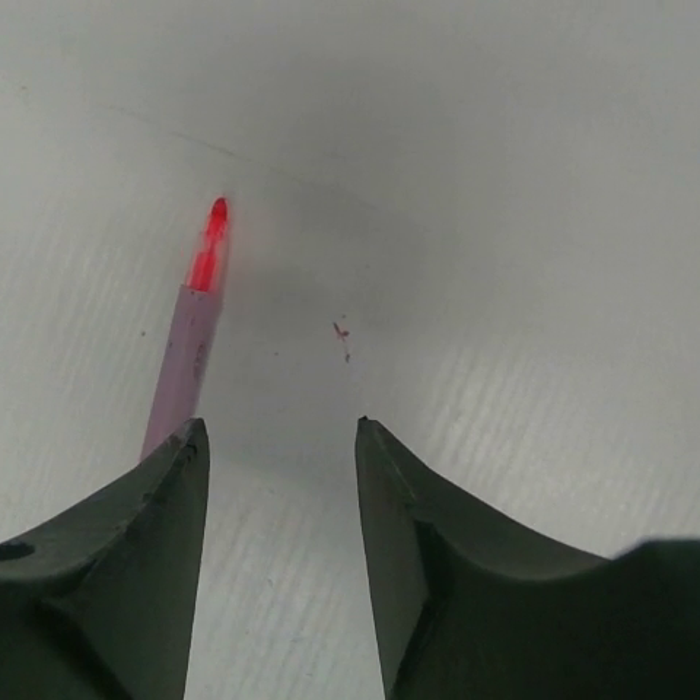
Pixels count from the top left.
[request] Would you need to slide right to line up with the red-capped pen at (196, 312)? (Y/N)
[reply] N
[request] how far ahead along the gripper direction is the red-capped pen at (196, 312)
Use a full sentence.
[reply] The forward offset of the red-capped pen at (196, 312) from the gripper's fingertips along the gripper's axis is 4.3 cm.
